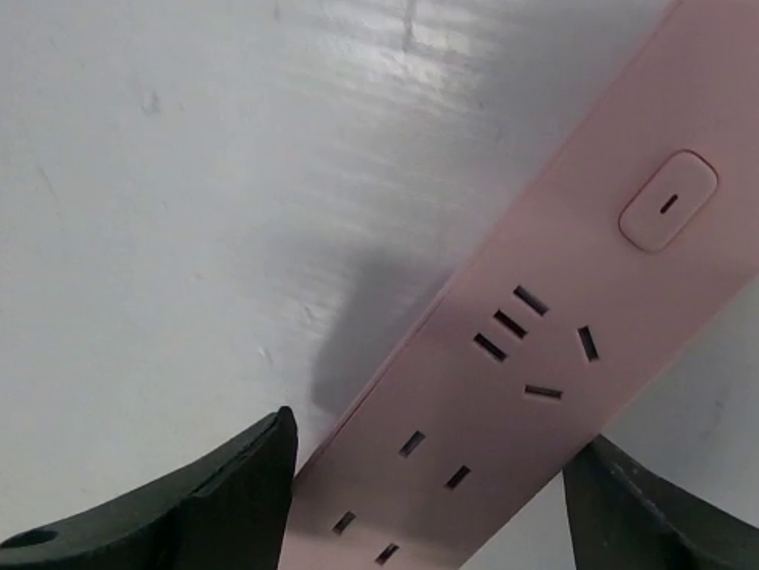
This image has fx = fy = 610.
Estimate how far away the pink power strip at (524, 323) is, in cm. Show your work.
True span ≈ 4.2 cm
Edges: (465, 264), (615, 413)
Span in pixels = sqrt((615 - 465)^2 + (413 - 264)^2) = 211 px
Distance = focal length * true span / span in pixels = 610 * 4.2 / 211 = 12.1 cm
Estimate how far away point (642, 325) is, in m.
0.114
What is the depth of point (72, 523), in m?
0.083
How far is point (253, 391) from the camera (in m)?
0.162
